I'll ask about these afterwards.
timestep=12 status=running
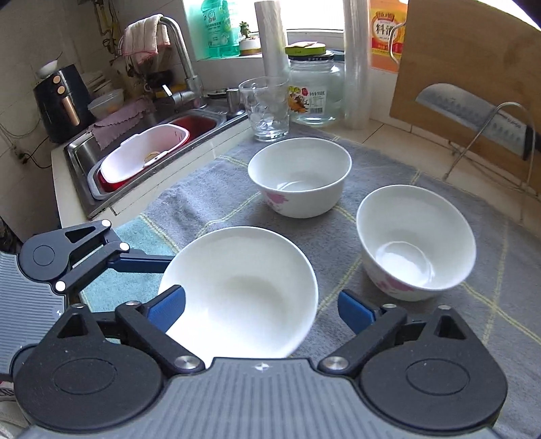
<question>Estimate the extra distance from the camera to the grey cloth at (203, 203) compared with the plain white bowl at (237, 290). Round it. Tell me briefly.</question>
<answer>Around 6 inches deeper.</answer>
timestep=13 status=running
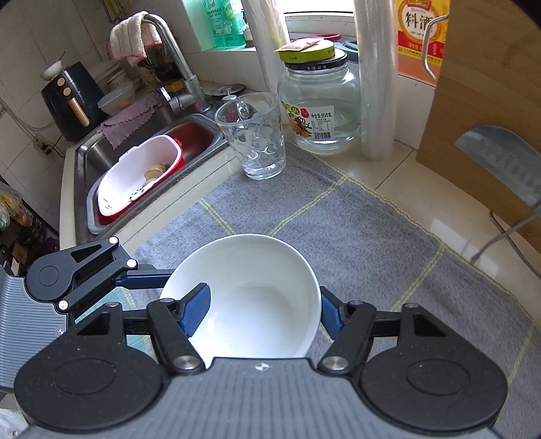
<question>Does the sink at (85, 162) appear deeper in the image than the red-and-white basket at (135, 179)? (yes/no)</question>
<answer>Yes.</answer>
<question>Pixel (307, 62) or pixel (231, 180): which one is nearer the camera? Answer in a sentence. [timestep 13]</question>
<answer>I'd say pixel (307, 62).</answer>
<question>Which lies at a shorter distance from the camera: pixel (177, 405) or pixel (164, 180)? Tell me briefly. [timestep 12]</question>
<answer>Closer: pixel (177, 405)</answer>
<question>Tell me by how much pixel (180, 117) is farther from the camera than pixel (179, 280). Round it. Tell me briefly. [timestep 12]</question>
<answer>Close to 17 inches.</answer>
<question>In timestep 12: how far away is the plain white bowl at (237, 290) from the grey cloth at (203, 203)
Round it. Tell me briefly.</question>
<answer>Somewhere around 7 inches.</answer>
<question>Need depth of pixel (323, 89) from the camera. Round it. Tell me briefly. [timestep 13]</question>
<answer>10 inches, roughly.</answer>
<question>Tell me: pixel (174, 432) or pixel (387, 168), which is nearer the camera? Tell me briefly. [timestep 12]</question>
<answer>Looks like pixel (174, 432).</answer>
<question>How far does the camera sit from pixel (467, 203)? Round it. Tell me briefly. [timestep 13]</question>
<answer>Roughly 9 inches from the viewpoint.</answer>
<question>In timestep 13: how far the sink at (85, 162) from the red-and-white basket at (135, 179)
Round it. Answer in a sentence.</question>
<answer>It's about 13 inches.</answer>
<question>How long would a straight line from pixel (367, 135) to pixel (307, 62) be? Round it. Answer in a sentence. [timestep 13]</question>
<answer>They're about 5 inches apart.</answer>
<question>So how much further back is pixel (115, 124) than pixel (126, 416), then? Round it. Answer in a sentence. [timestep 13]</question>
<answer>It's 28 inches farther away.</answer>
